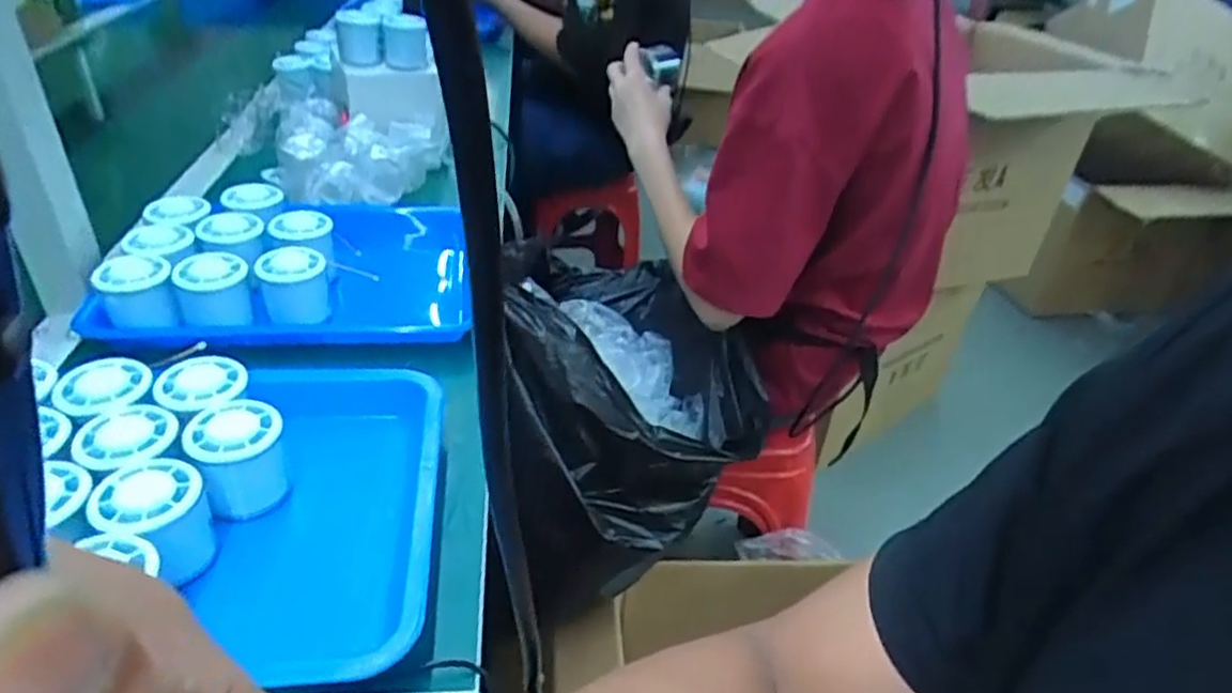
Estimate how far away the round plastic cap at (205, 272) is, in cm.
64.4
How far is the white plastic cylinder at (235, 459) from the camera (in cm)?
50.2
